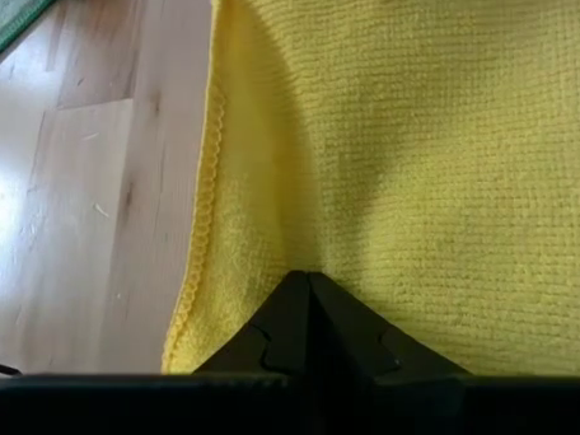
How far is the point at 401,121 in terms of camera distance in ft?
0.40

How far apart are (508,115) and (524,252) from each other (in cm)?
3.9

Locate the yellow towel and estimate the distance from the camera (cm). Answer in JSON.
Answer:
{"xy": [424, 167], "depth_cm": 11.7}

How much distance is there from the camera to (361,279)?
0.11 m

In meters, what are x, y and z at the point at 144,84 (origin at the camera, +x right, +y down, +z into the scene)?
(-0.057, -0.052, 0.159)

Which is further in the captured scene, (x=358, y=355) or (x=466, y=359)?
(x=466, y=359)

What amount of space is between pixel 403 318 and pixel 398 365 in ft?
0.16

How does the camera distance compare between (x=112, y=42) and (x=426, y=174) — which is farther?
(x=112, y=42)

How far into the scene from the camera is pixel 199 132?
0.14 m

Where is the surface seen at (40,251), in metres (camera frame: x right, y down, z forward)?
(-0.092, 0.012, 0.147)

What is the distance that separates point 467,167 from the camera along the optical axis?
0.11 m

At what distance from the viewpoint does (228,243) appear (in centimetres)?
11.4

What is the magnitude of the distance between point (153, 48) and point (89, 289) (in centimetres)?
9.7

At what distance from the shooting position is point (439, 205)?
0.11 m

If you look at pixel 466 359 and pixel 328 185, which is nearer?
pixel 466 359

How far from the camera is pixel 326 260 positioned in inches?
4.74

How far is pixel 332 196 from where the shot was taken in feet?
0.41

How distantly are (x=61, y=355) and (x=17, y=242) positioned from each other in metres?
0.05
